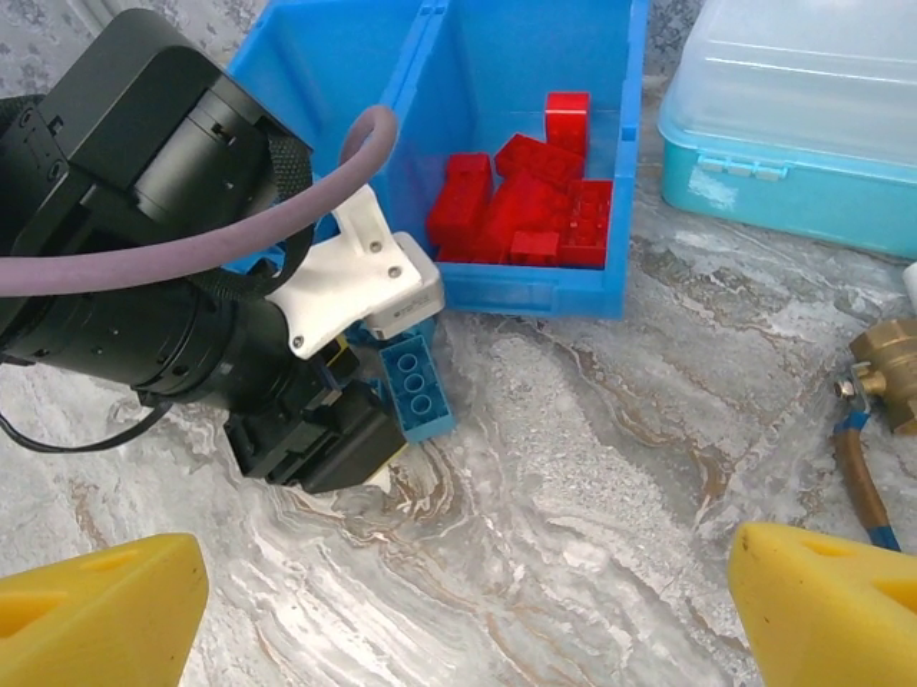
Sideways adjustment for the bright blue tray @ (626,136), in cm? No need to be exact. Should be 9 cm to the right.
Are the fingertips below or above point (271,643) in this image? The fingertips appear above point (271,643) in the image.
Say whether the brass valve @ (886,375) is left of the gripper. no
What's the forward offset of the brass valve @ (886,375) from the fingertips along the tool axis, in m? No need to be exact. 0.19 m.
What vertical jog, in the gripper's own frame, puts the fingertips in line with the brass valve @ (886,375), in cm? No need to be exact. You'd move 7 cm down.
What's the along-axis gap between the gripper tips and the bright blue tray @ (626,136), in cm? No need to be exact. 26 cm along the approach axis.
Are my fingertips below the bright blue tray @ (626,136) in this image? Yes.
